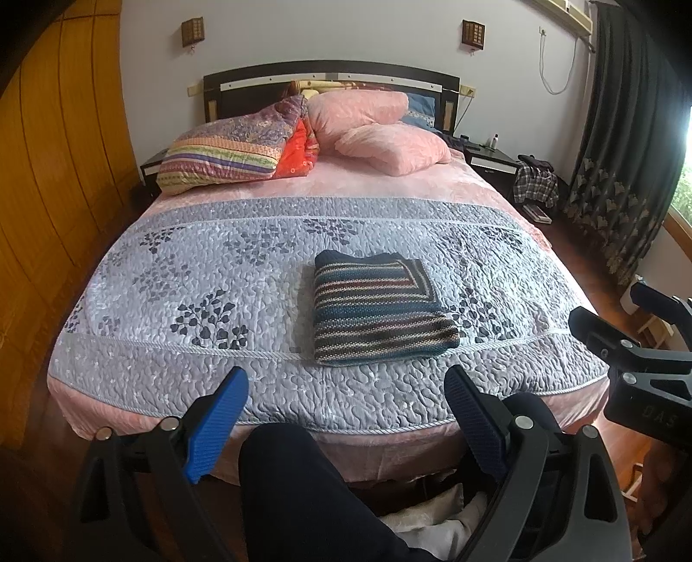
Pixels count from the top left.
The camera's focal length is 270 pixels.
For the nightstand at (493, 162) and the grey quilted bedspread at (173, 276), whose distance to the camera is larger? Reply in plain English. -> Of the nightstand at (493, 162) and the grey quilted bedspread at (173, 276), the more remote from the camera is the nightstand.
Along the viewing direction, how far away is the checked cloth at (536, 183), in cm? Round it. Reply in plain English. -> Looking through the camera, the checked cloth at (536, 183) is about 178 cm away.
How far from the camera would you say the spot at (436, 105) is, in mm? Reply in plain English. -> The spot at (436, 105) is at a depth of 1543 mm.
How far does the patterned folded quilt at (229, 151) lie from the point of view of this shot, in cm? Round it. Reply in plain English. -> The distance between the lens and the patterned folded quilt at (229, 151) is 83 cm.
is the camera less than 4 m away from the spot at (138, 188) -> yes
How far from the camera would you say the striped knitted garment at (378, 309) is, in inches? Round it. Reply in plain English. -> Measured from the camera, the striped knitted garment at (378, 309) is 19 in away.
